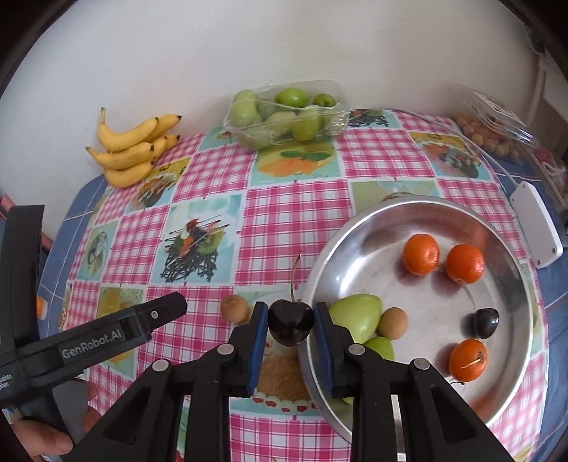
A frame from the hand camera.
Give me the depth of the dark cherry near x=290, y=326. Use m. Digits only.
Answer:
0.116
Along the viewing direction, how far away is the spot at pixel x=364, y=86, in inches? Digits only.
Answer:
11.6
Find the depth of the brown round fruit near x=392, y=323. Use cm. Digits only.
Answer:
14.8
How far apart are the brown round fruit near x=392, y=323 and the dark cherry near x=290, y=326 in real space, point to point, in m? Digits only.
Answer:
0.086
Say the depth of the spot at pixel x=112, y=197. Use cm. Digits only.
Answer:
36.2
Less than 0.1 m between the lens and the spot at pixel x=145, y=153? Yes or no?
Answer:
No
